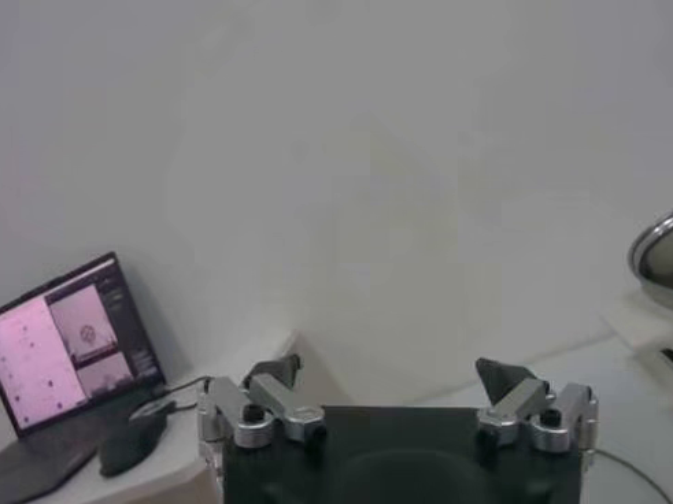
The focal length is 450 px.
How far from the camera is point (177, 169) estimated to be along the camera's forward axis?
0.780 meters

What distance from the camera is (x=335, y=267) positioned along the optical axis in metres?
0.755

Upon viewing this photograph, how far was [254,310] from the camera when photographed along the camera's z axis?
0.807 m

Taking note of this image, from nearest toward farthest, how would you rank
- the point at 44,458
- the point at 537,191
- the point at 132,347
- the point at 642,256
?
the point at 642,256 → the point at 537,191 → the point at 44,458 → the point at 132,347

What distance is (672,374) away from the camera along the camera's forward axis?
347 mm

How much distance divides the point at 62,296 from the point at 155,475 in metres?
0.502

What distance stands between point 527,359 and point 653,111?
41.3 centimetres

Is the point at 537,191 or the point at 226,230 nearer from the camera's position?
the point at 537,191

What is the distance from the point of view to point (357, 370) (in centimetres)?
78.6

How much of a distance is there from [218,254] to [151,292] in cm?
15.7

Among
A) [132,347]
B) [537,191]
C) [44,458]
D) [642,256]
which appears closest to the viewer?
[642,256]

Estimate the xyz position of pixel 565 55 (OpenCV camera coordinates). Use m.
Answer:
(0.321, -0.276, 0.606)

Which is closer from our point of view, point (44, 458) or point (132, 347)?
point (44, 458)

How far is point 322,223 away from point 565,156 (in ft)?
1.263

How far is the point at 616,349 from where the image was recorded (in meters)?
0.635

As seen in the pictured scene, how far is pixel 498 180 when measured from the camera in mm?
665

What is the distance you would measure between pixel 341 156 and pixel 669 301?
19.60 inches

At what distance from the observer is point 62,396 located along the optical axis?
2.919 ft

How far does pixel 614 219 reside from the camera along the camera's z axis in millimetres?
639

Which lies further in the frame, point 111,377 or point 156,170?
point 111,377

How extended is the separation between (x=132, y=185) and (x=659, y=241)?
78.2 cm

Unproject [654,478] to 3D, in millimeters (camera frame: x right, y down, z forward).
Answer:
(318, 227, 422)

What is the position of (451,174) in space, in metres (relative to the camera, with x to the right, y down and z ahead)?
(0.177, -0.118, 0.679)
